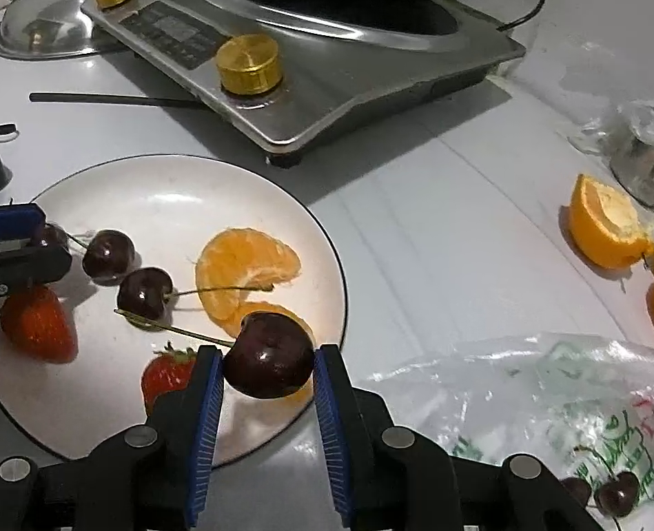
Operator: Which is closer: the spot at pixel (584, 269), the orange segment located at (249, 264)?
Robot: the orange segment located at (249, 264)
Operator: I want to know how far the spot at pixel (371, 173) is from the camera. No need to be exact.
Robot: 321 mm
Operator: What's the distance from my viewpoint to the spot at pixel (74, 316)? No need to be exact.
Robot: 186 mm
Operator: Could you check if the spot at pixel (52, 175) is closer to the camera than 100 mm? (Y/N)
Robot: N
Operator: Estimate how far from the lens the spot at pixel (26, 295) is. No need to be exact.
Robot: 156 mm
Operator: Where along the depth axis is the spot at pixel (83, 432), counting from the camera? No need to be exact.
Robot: 151 mm
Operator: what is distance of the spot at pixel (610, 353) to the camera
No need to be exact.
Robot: 185 mm
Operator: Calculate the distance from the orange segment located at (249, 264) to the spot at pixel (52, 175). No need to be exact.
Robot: 174 mm
